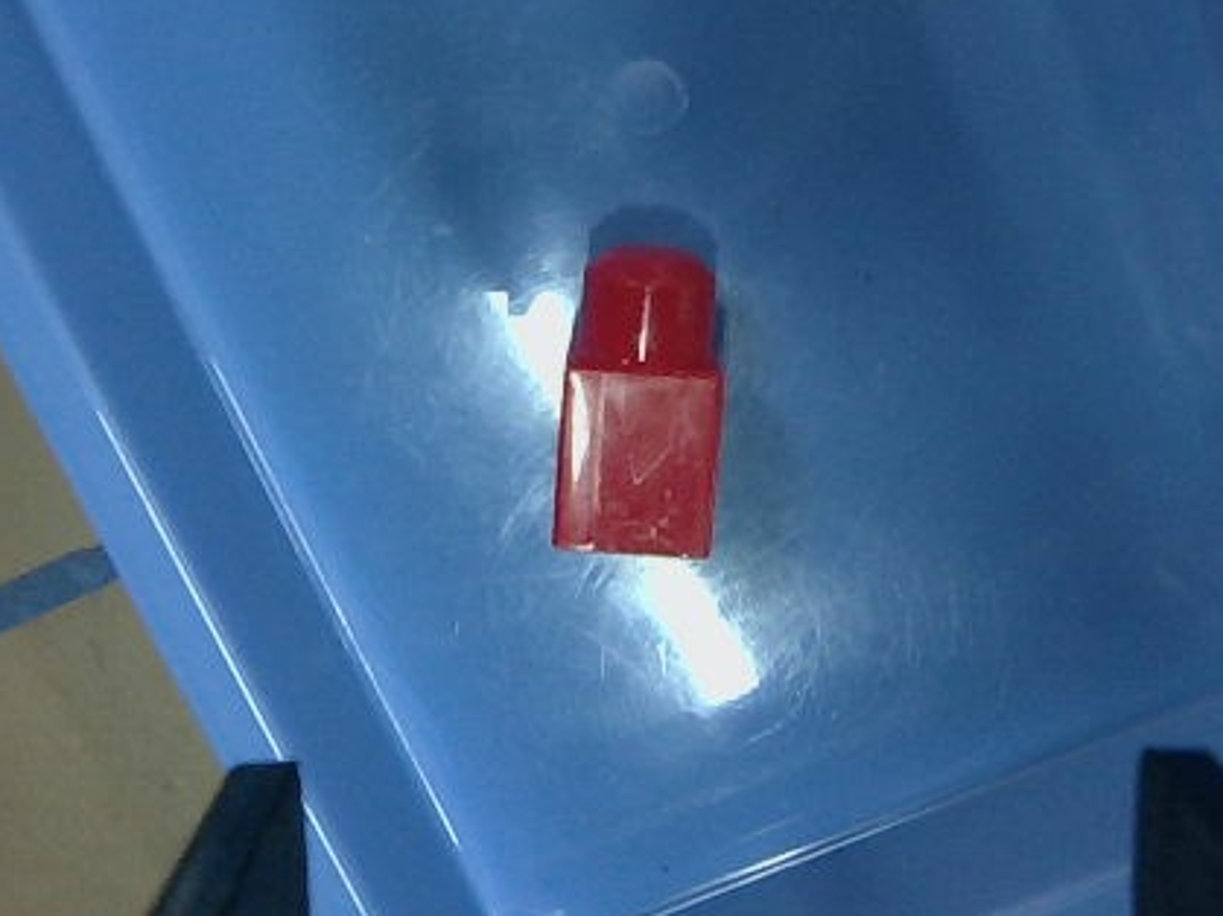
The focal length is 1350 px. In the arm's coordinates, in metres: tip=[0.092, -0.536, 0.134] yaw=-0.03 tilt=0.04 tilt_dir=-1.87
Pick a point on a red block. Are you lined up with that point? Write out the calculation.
Red block: at (640, 418)
Going straight down, the gripper lands at: (681, 522)
Error right in the picture ≈ -0.008 m
Error up in the picture ≈ 0.020 m
Picture right, in the arm's axes = (cos(yaw), sin(yaw)) = (cos(-0.03), sin(-0.03)) = (1.000, -0.030)
Picture up, in the arm's axes = (-sin(yaw), cos(yaw)) = (0.030, 1.000)
Move = error right * picture right + error up * picture up = -0.008 * (1.000, -0.030) + 0.020 * (0.030, 1.000) = (-0.007, 0.020) m
New position = tip + move = (0.092, -0.536) + (-0.007, 0.020) = (0.085, -0.516) m
Distance to move = sqrt((-0.007)^2 + 0.020^2) = 0.021 m
Lined up (within 0.02 m)? 0.021 >= 0.02, so no
